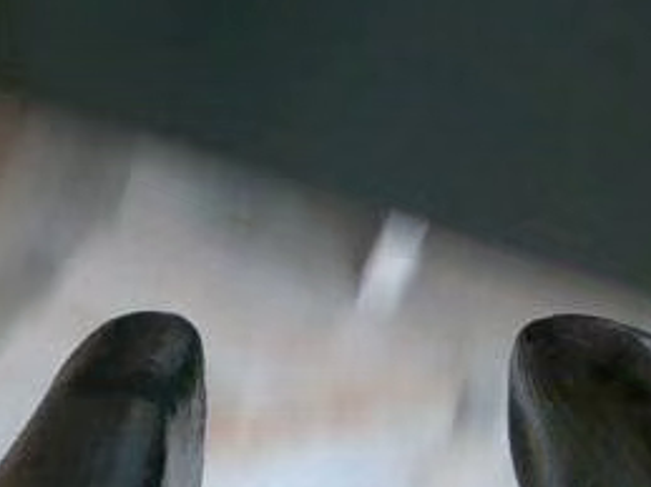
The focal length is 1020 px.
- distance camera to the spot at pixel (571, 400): 8.8 centimeters.
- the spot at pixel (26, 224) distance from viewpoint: 92.9 centimeters.
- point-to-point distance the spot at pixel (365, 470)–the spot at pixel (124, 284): 27.3 centimeters.
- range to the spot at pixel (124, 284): 92.4 centimeters.
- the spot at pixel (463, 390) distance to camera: 95.9 centimeters.
